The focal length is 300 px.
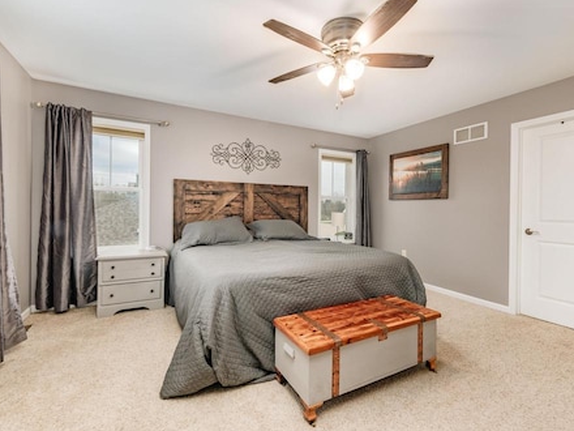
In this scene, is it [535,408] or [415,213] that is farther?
[415,213]

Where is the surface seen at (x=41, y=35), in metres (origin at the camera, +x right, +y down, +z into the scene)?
(-1.80, -1.32, 2.19)

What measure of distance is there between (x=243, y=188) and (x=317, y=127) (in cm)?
148

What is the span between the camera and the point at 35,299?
291cm

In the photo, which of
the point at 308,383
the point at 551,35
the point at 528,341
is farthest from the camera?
the point at 528,341

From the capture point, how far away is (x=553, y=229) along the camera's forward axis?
2.84 metres

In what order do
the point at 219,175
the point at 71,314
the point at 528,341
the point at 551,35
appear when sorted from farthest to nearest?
the point at 219,175 → the point at 71,314 → the point at 528,341 → the point at 551,35

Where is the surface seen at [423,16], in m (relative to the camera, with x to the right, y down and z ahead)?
(0.86, -1.25, 1.82)

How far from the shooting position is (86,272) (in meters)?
3.08

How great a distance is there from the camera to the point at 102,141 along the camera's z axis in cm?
331

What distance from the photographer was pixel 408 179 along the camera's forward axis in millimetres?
4247

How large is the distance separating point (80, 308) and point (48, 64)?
7.58 feet

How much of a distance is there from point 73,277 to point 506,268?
4.49m

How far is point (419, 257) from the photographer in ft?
13.5

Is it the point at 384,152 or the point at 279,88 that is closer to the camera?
the point at 279,88

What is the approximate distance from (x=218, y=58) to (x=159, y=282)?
222cm

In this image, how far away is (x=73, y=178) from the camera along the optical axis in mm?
2964

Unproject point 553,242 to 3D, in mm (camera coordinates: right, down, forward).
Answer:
(2613, 255, 2856)

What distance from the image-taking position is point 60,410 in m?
1.58

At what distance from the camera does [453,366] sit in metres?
2.03

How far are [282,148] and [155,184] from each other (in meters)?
1.75

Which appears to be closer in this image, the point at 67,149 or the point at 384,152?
the point at 67,149

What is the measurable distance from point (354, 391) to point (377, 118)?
3278 mm
